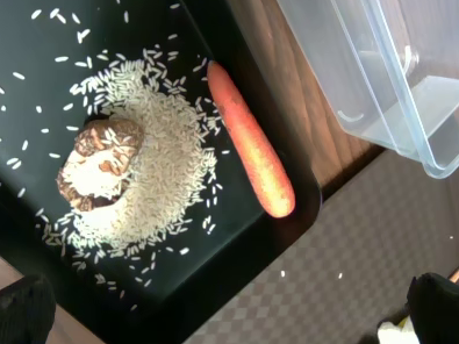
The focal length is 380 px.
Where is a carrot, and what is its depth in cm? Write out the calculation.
Position in the image: (263, 166)
Edges: (217, 63), (285, 215)
Span in the image = sqrt((285 - 217)**2 + (215 - 63)**2) = 167 px
Actual span ~ 13.0 cm
Distance from the camera = focal length * actual span / span in the image = 380 * 13.0 / 167 = 29.6 cm
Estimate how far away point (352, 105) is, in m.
0.30
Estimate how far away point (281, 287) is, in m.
0.37
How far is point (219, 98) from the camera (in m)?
0.27
